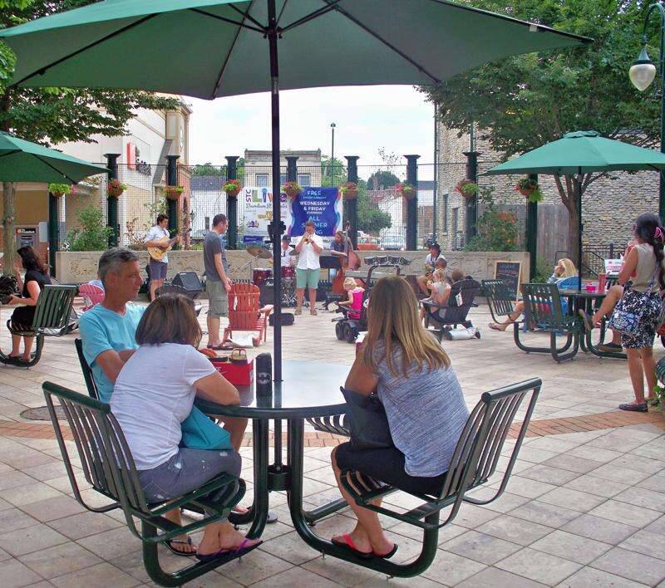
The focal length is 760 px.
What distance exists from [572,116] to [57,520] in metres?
16.4

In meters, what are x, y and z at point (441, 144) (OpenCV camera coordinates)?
(5.63, -7.73, 39.22)

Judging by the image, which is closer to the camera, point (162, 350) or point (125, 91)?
point (162, 350)

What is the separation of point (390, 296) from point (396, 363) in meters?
0.28

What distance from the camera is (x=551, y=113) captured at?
17.9 meters

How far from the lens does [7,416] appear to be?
6.23m

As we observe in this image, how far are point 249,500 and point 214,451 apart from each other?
1213 mm

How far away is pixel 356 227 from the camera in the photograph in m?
17.9

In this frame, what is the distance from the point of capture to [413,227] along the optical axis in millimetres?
18188

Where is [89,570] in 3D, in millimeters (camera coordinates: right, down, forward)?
(-1089, 1238, 3408)

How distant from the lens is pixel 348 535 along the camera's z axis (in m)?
3.54

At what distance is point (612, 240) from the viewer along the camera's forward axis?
30750 mm

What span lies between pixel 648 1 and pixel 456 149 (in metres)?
20.1

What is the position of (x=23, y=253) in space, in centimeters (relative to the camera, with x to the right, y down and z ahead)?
(-344, -45, 847)

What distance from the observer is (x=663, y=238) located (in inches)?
274

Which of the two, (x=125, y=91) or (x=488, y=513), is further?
(x=125, y=91)

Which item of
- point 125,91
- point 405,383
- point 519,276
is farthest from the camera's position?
point 125,91

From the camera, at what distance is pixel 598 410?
6516mm

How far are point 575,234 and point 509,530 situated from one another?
15892 mm

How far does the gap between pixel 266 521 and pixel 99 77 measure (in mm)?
2586

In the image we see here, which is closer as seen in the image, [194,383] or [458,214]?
[194,383]

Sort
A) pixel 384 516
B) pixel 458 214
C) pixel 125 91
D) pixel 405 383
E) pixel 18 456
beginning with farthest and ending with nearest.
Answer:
pixel 458 214, pixel 125 91, pixel 18 456, pixel 384 516, pixel 405 383

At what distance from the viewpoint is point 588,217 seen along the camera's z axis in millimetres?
30922
